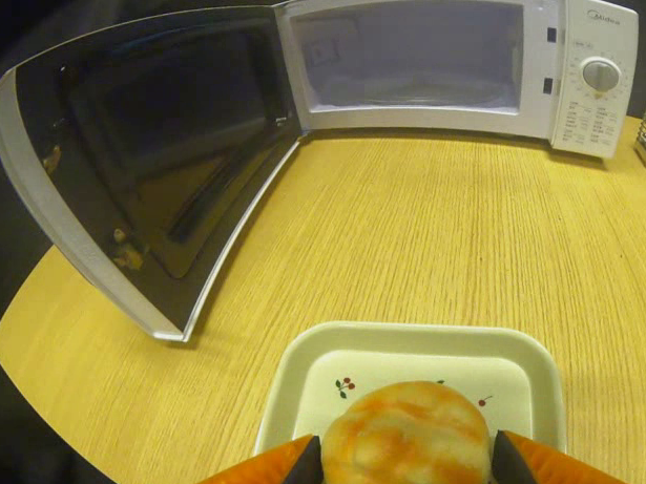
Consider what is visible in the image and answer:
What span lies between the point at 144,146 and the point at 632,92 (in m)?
0.765

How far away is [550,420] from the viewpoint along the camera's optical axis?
116 millimetres

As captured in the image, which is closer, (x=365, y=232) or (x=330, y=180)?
(x=365, y=232)

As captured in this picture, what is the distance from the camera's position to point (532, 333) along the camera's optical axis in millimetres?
168

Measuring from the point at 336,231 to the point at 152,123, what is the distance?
182mm

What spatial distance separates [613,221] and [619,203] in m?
0.040

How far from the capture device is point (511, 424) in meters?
0.130

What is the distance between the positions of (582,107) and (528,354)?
0.991 ft

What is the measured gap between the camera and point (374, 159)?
0.372 metres

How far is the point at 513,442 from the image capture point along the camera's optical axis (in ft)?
0.321

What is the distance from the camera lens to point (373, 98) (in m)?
0.419

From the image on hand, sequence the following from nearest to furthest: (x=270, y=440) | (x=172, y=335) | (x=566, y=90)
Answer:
(x=270, y=440) → (x=172, y=335) → (x=566, y=90)

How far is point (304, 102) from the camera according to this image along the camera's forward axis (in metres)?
0.408

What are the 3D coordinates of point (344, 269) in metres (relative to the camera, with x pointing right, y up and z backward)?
(0.015, -0.023, -0.252)

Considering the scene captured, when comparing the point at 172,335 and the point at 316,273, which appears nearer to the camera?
the point at 172,335

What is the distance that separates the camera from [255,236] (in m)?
0.319

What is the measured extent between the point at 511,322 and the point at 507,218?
0.115m

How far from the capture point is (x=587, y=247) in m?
0.208

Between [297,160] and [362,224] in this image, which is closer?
[362,224]

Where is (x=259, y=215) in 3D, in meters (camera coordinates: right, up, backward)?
(-0.064, 0.032, -0.344)

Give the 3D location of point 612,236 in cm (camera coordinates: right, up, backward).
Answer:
(23.1, 1.9, -20.9)

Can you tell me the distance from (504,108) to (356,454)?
0.418 meters

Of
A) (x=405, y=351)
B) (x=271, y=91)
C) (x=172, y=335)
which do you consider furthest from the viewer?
(x=271, y=91)
